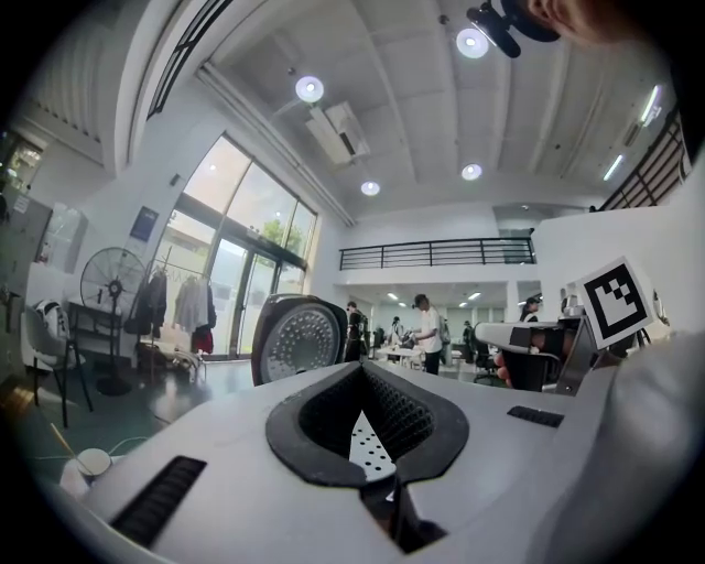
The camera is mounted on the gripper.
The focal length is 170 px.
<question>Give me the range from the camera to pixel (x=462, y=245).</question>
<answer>Approx. 4.26 metres</answer>
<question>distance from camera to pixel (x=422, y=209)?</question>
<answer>Approx. 5.05 metres</answer>
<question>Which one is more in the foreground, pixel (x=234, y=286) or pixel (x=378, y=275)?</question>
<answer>Pixel (x=234, y=286)</answer>
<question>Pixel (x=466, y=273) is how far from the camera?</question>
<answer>Approx. 4.02 metres</answer>
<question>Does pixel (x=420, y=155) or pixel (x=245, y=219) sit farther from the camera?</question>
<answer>Pixel (x=420, y=155)</answer>
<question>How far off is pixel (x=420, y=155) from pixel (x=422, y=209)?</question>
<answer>Approx. 1.69 metres</answer>
